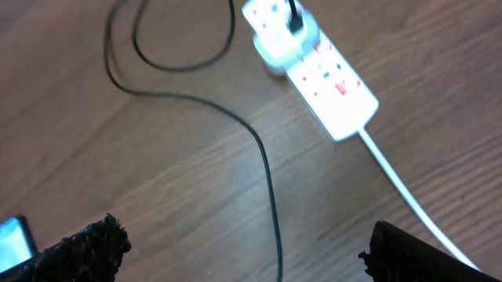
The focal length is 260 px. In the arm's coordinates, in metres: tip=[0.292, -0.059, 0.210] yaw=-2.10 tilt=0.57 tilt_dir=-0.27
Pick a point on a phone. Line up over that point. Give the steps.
Phone: pixel (18, 249)
Where the gripper would land: (279, 189)
Offset right in the image ≈ -0.371 m
Offset up in the image ≈ -0.091 m
Image right, in the arm's axes = (cos(yaw), sin(yaw)) = (cos(-2.10), sin(-2.10)) = (-0.505, -0.863)
Image up, in the arm's axes = (-sin(yaw), cos(yaw)) = (0.863, -0.505)
Move = offset right × image right + offset up × image up = -0.371 × (-0.505, -0.863) + (-0.091) × (0.863, -0.505) = (0.109, 0.366) m
New position = tip + move = (0.292, -0.059) + (0.109, 0.366) = (0.401, 0.307) m
Distance to move = √(0.109² + 0.366²) = 0.382 m
Lined up already (within 0.02 m)? 0.382 ≥ 0.02, so no
